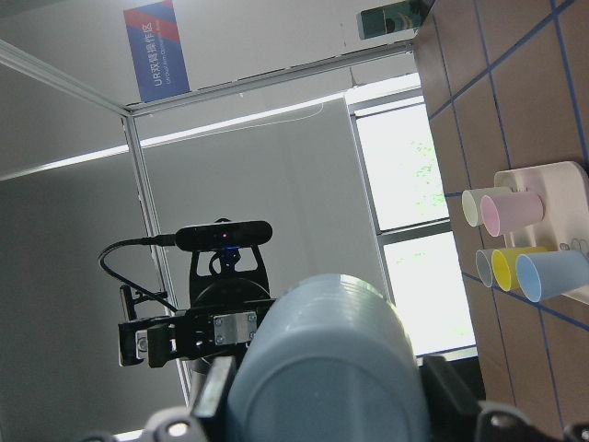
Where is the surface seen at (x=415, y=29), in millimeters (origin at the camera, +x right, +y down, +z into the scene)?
(334, -545, 1229)

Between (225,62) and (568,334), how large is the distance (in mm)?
2221

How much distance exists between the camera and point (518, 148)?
78.5cm

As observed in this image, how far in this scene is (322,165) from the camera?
2.588m

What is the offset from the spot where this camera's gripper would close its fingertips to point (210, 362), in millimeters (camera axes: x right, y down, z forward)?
(-76, 45, 149)

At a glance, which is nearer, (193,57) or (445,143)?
(445,143)

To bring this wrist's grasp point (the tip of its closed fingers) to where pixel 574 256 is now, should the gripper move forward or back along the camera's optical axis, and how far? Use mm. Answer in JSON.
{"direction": "forward", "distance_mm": 485}

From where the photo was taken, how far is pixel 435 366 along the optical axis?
0.141 m

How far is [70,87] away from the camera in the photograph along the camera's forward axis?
107.5 centimetres

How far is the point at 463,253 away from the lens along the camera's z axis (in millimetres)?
1267

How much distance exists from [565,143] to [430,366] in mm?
628

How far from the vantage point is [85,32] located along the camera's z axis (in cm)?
245.9

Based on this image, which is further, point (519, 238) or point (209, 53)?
point (209, 53)

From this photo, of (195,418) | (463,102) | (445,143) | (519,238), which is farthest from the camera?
(445,143)

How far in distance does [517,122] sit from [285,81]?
78.1 cm

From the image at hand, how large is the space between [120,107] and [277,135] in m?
1.340

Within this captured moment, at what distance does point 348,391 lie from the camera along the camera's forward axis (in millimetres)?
115

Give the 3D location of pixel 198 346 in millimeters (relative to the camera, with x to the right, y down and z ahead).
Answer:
(-70, 88, 292)

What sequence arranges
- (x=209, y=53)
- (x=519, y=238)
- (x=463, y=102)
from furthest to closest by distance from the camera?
1. (x=209, y=53)
2. (x=463, y=102)
3. (x=519, y=238)

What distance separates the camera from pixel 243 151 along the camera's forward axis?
259.2 centimetres

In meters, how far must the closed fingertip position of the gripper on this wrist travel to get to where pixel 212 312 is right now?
0.164

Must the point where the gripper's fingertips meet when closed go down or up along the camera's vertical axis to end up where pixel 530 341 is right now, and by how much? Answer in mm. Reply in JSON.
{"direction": "down", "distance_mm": 209}

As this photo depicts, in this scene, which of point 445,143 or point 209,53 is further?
point 209,53

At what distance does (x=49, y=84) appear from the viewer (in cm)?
101.3

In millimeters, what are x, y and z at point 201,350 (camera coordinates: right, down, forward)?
(-68, 91, 293)

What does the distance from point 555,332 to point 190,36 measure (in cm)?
235.2

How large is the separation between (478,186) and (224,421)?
102.0cm
